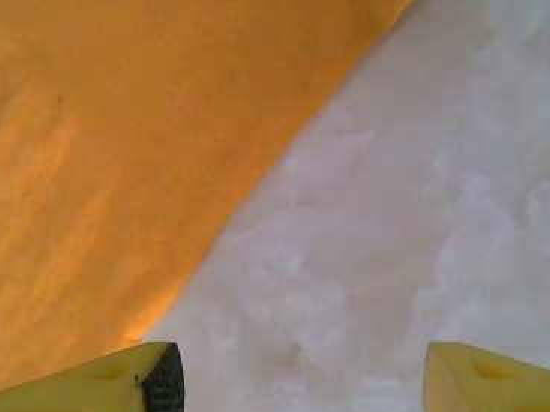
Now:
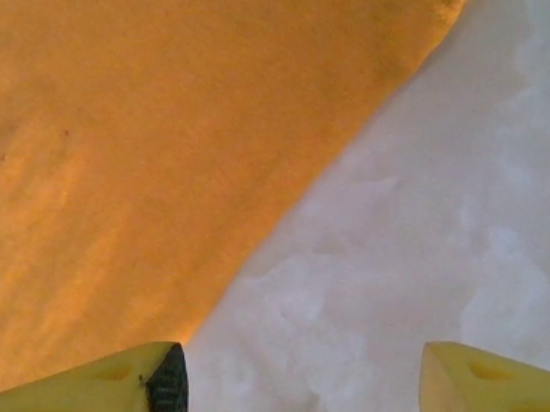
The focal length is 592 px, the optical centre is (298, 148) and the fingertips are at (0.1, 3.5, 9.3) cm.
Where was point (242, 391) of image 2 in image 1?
[227, 345]
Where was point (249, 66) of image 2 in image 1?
[234, 28]
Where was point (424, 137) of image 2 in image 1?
[400, 90]
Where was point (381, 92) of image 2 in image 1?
[359, 48]
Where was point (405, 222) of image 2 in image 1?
[382, 173]
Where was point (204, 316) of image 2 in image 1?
[191, 272]
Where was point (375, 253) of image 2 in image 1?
[354, 205]
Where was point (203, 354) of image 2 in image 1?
[190, 310]
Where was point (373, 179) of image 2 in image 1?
[352, 132]
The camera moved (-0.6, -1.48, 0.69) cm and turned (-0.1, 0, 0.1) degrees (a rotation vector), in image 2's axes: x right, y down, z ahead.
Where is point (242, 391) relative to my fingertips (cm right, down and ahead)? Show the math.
In image 1: (227, 345)
Lens distortion: small
Corrected for the turn = (227, 345) rotated by (0.1, 0, -0.1) degrees = (227, 344)
Disparity in y = 344 - 391 = -47 px
Pixels from centre = 344 - 148 = 196 px
Depth = (focal length * move down - pixels from centre * move ahead) / disparity = (592 * (-1.48) - 196 * 0.69) / (-47) = (-876.16 - 135.24) / (-47) = -1011.4 / (-47) = 21.5 cm
Right of the camera = (x - centre x) * depth / focal length = (242 - 298) * 21.5 / 592 = -2.0 cm
Down from the camera = (y - centre y) * depth / focal length = (391 - 148) * 21.5 / 592 = 8.8 cm
Offset = (right, down, depth) - fingertips = (-2.0, 8.8, 21.5) - (0.1, 3.5, 9.3) = (-2.1, 5.3, 12.2) cm
If I closed now, would that point be between the fingertips? no
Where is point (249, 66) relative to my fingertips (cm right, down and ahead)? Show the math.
In image 1: (234, 28)
Lens distortion: small
Corrected for the turn = (234, 28) rotated by (0.1, 0, -0.1) degrees = (234, 27)
Disparity in y = 27 - 66 = -39 px
Pixels from centre = 27 - 148 = -121 px
Depth = (focal length * move down - pixels from centre * move ahead) / disparity = (592 * (-1.48) - (-121) * 0.69) / (-39) = (-876.16 - (-83.49)) / (-39) = -792.67 / (-39) = 20.3 cm
Right of the camera = (x - centre x) * depth / focal length = (249 - 298) * 20.3 / 592 = -1.7 cm
Down from the camera = (y - centre y) * depth / focal length = (66 - 148) * 20.3 / 592 = -2.8 cm
Offset = (right, down, depth) - fingertips = (-1.7, -2.8, 20.3) - (0.1, 3.5, 9.3) = (-1.8, -6.3, 11.0) cm
If I closed now, would that point be between the fingertips? no
